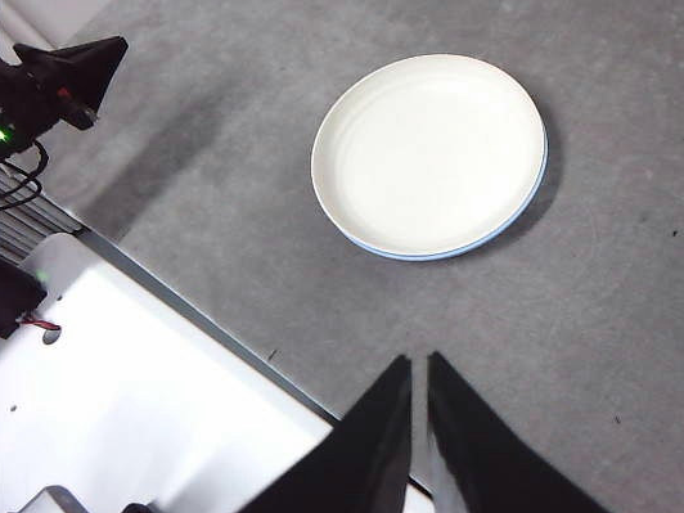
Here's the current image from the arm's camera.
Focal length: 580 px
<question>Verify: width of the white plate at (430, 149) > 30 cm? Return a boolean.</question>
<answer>False</answer>
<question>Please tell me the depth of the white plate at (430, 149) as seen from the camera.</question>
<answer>51.9 cm.</answer>
